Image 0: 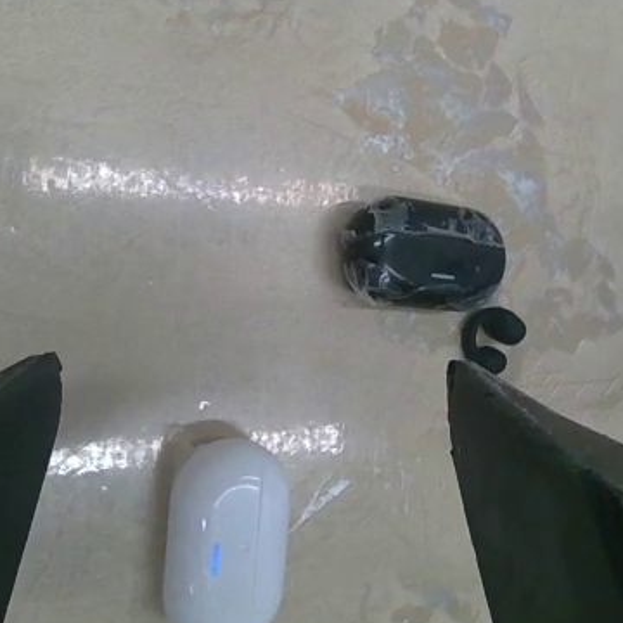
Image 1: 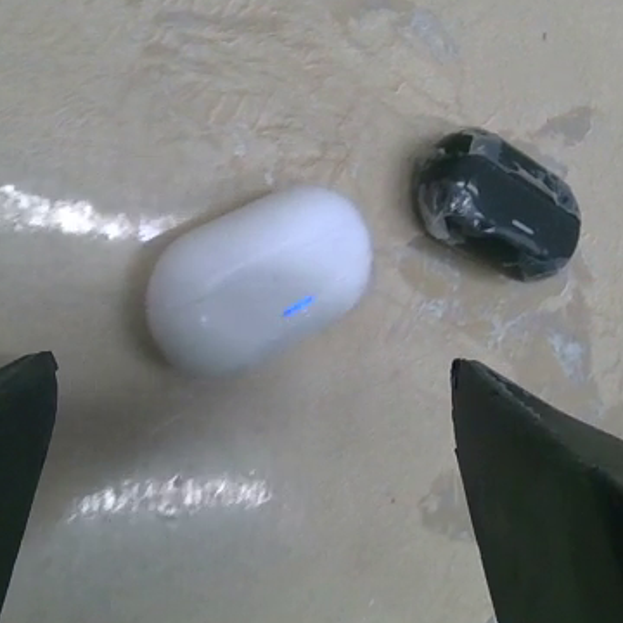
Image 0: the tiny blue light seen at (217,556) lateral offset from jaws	left 14 mm
